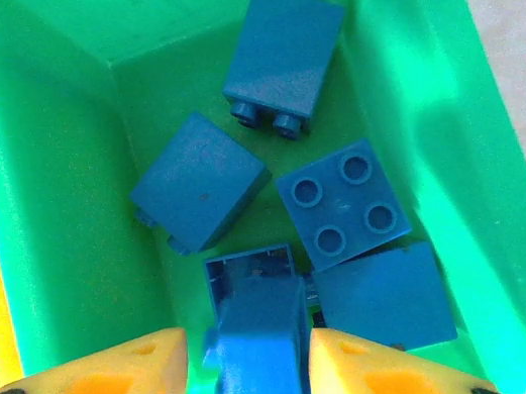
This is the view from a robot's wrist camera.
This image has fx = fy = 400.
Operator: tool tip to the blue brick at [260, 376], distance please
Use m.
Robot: 0.008 m.
